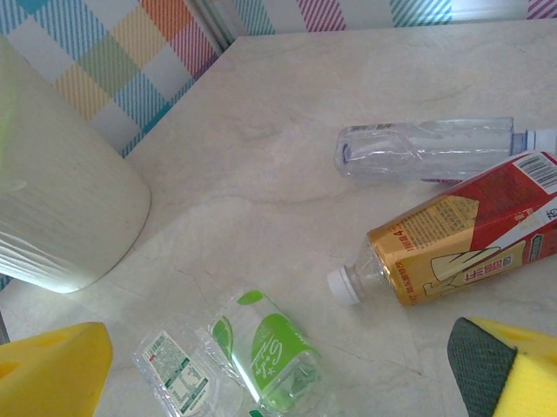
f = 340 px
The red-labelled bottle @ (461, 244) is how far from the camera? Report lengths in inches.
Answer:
9.0 inches.
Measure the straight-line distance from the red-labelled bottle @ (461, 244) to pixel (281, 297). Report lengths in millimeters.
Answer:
173 millimeters.
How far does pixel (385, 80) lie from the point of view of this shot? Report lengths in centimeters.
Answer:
45.6 centimeters.
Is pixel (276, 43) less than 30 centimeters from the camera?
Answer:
No.
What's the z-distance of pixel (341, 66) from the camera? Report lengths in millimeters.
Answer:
521 millimeters.
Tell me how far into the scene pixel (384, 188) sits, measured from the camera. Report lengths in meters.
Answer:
0.358 meters.
